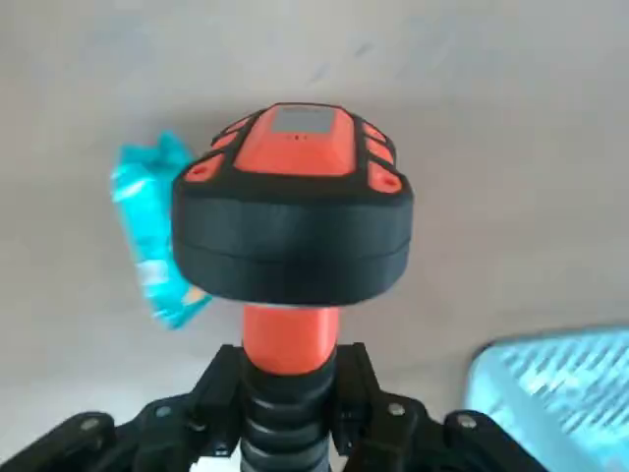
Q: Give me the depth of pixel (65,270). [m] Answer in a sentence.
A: From the viewpoint of this photo, pixel (65,270) is 0.289 metres away.
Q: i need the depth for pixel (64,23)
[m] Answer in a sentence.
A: In this image, the depth of pixel (64,23) is roughly 0.229 metres.
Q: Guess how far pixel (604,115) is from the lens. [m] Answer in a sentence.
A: From where the picture was taken, pixel (604,115) is about 0.296 metres away.
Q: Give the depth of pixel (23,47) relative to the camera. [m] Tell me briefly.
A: Pixel (23,47) is at a depth of 0.231 metres.
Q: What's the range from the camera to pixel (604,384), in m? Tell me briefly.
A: Judging by eye, pixel (604,384) is 0.416 metres from the camera.
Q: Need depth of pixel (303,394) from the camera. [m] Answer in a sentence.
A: The estimated depth of pixel (303,394) from the camera is 0.102 metres.
